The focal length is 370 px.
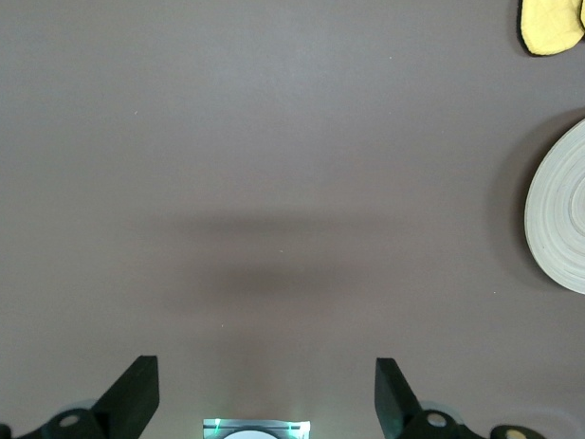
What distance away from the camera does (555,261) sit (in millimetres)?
576

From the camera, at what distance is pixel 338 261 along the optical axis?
58.9 cm

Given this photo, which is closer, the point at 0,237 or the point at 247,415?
the point at 0,237

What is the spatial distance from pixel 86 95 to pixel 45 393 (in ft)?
1.698

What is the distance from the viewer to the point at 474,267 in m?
0.599

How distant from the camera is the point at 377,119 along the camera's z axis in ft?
1.771

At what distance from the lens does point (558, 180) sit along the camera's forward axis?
54.2 centimetres

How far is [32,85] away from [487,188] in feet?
2.259

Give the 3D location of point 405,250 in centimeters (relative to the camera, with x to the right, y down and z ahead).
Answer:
(18.1, 5.0, 58.9)

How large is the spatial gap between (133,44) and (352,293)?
494 mm

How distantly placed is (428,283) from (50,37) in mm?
667

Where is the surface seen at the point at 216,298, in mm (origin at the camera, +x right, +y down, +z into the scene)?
(-124, 129, 599)

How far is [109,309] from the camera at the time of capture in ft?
1.973

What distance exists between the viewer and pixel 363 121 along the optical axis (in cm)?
54.0

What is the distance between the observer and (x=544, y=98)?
53.9 cm

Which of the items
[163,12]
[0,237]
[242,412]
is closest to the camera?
[163,12]

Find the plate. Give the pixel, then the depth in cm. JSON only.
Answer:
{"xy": [564, 211], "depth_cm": 55.8}

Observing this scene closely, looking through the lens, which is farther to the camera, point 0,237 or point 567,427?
point 567,427
